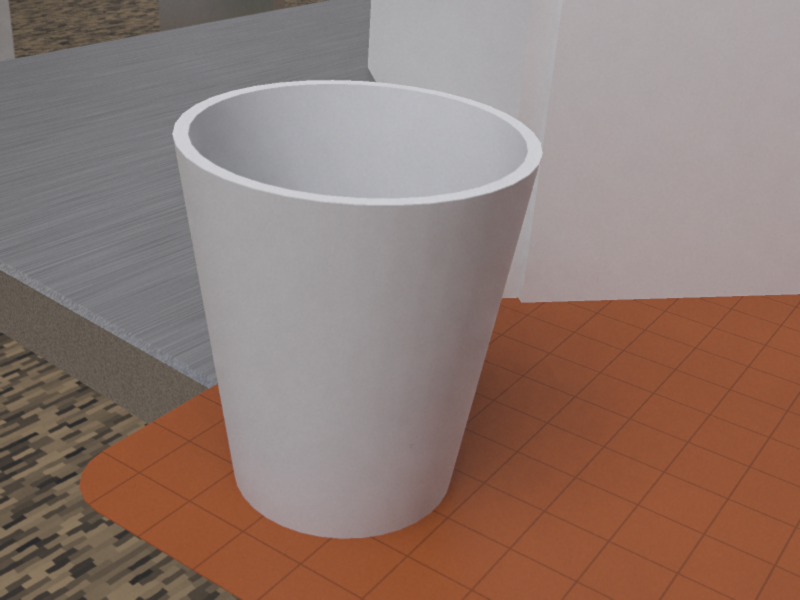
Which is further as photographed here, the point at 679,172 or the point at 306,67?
the point at 306,67

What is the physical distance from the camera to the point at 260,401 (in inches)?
8.55

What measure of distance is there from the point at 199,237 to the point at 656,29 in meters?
0.165

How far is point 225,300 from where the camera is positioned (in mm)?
209

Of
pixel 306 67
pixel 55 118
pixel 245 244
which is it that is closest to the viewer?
pixel 245 244

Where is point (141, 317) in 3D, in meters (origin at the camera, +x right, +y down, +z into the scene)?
(-0.079, 0.005, 0.316)

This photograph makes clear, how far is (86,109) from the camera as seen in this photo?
48.4cm

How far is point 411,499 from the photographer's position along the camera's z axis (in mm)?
234

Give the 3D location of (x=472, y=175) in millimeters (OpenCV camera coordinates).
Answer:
(17, -29, 242)

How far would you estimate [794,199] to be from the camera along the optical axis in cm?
34.1

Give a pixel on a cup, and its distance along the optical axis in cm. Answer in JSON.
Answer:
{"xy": [350, 286], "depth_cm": 19.3}

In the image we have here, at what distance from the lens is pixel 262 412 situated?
0.718 feet

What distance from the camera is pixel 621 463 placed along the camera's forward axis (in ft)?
0.872

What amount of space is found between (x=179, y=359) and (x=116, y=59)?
0.315 metres

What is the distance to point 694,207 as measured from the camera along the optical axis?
33.5cm

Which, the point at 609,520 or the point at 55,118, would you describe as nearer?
the point at 609,520

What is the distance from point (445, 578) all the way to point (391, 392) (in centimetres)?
4.6

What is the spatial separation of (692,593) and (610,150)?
0.476 ft
